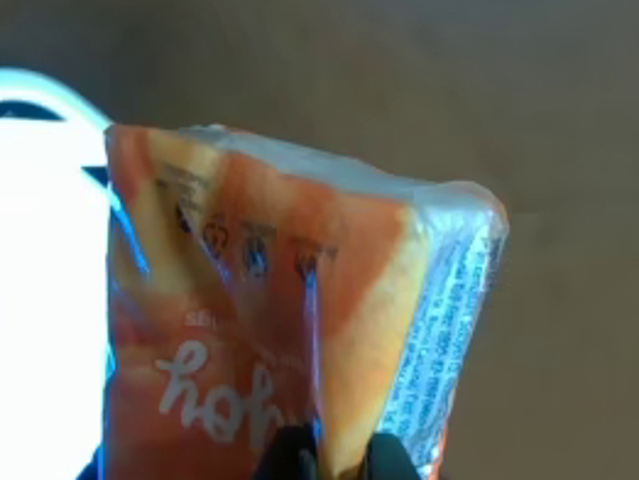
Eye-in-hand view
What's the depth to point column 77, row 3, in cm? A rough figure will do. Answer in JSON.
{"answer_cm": 25}
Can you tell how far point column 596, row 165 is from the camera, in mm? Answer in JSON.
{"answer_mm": 224}
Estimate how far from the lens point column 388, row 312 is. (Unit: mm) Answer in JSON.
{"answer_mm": 89}
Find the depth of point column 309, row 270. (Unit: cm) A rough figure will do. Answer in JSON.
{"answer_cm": 9}
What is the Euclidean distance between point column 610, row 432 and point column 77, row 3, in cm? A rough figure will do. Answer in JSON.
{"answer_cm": 25}
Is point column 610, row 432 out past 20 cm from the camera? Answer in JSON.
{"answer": true}
